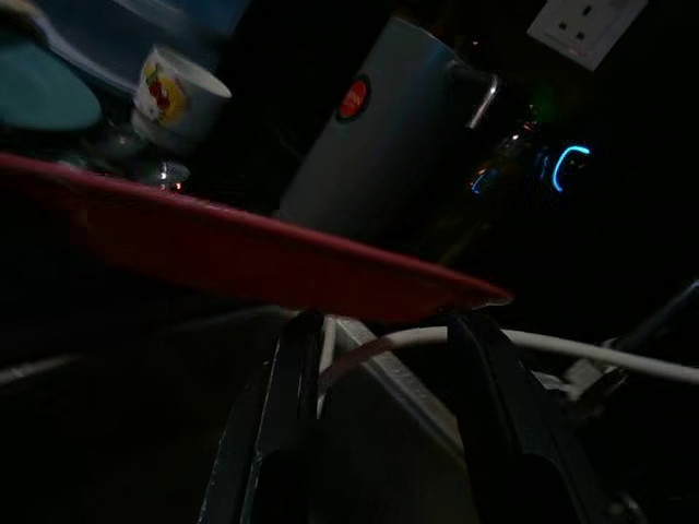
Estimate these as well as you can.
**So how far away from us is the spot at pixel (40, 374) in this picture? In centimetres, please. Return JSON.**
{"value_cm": 24.6}

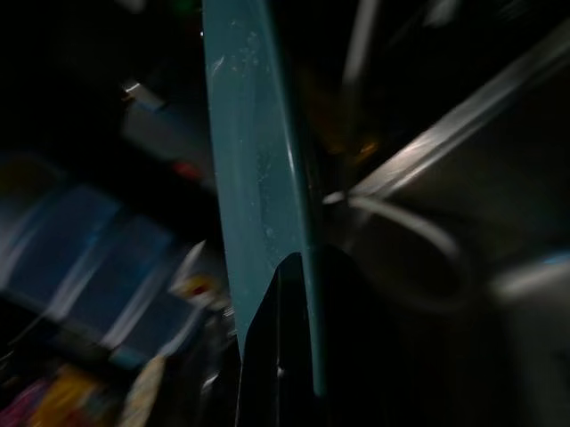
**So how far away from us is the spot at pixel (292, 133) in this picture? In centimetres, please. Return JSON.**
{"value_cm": 7.4}

